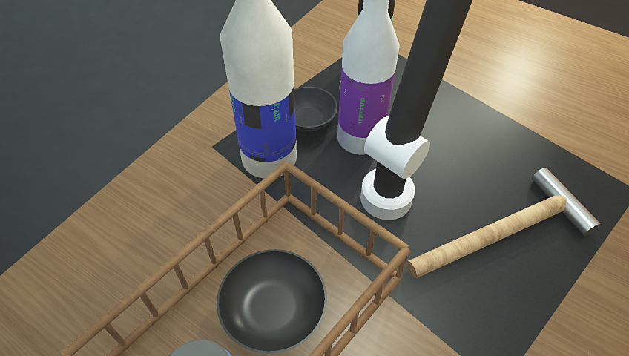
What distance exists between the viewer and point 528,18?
1.01 meters

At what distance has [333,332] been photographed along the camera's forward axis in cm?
52.6

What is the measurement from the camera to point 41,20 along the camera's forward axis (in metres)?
2.12

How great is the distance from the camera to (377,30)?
0.62 m

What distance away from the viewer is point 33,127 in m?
1.74

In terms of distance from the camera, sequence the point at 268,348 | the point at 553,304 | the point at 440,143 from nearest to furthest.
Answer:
the point at 268,348
the point at 553,304
the point at 440,143

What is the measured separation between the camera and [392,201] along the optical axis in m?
0.69

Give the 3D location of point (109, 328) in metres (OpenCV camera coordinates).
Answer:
(-0.227, 0.166, 0.546)

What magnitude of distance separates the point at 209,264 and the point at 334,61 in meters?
0.47

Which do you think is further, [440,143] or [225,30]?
[440,143]

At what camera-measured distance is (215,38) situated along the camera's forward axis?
6.725 ft

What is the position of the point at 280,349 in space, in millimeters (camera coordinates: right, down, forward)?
(-39, 199, 572)

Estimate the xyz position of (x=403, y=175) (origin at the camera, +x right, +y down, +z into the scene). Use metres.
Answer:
(0.112, -0.003, 0.623)

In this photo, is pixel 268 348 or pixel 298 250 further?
pixel 298 250

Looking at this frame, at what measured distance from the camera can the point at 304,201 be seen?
2.412ft

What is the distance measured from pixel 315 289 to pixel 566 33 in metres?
0.75

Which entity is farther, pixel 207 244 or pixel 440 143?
pixel 440 143

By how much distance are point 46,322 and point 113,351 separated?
0.348ft

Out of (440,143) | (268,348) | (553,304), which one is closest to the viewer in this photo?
(268,348)

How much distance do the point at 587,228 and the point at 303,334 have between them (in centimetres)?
41.9

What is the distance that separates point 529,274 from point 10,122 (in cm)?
178.1

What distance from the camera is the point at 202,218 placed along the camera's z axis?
71.6 cm

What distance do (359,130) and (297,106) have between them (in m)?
0.15
